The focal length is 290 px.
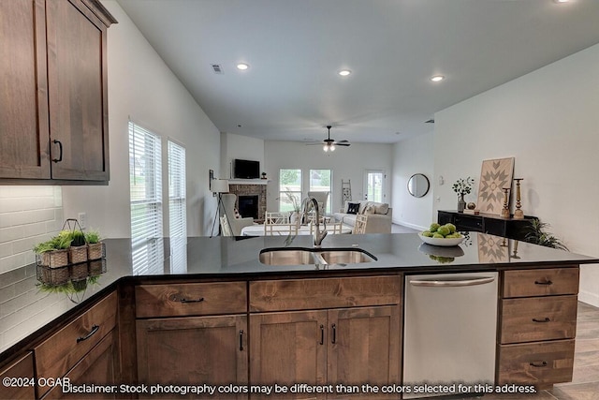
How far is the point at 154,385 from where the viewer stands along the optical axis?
1447 millimetres

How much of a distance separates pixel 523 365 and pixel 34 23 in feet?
10.0

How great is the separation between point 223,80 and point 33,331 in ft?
13.0

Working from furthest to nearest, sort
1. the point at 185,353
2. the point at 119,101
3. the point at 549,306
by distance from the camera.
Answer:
the point at 119,101, the point at 549,306, the point at 185,353

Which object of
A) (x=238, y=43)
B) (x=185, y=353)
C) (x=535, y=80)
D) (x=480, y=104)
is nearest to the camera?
(x=185, y=353)

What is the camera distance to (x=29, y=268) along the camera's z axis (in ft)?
4.90

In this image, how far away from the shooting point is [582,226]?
3.36m

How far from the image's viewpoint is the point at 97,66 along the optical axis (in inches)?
65.9

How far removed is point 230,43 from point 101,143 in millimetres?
2017

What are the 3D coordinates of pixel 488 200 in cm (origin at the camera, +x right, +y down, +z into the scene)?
(305, 0, 466)

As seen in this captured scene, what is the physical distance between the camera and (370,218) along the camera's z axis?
19.5 feet

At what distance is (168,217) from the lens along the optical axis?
12.4 ft

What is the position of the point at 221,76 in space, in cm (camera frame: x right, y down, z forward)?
(-110, -174, 406)

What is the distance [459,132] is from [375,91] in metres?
1.94

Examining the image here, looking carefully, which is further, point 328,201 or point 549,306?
point 328,201

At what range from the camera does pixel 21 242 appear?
150 cm

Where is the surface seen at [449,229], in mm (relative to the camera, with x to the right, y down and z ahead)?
(1095, 218, 2100)

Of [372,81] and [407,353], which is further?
[372,81]

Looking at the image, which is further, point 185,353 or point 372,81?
point 372,81

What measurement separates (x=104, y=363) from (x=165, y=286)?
385mm

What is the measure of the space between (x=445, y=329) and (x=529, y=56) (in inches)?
144

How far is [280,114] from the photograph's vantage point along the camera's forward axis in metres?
6.24

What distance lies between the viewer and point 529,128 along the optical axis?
4055mm
